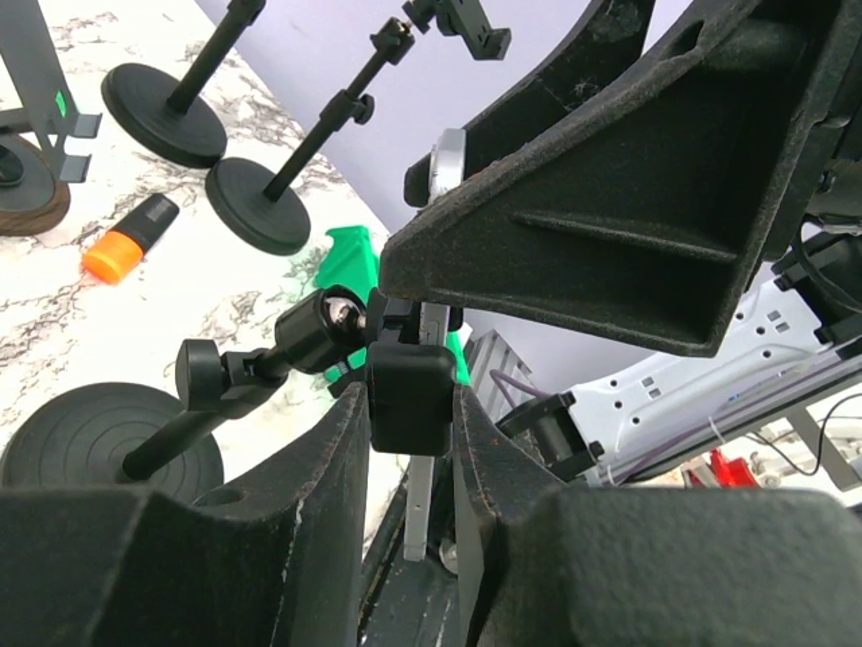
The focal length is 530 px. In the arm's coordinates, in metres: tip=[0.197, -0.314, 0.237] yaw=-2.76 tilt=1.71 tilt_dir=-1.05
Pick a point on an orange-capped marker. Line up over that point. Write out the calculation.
Orange-capped marker: pixel (117, 252)
Spot straight below the gripper: (411, 397)
Offset right in the image ≈ -0.095 m
Offset up in the image ≈ 0.206 m
Image right, in the arm's axes = (cos(yaw), sin(yaw)) = (cos(-2.76), sin(-2.76)) = (-0.928, -0.372)
Image up, in the arm's axes = (-sin(yaw), cos(yaw)) = (0.372, -0.928)
Move = offset right × image right + offset up × image up = -0.095 × (-0.928, -0.372) + 0.206 × (0.372, -0.928) = (0.165, -0.156) m
Goal = tip + move = (0.197, -0.314) + (0.165, -0.156) = (0.362, -0.470) m
Length of the move = √(0.165² + (-0.156)²) = 0.227 m
Lined up before the move (within 0.02 m)? 0.227 ≥ 0.02, so no
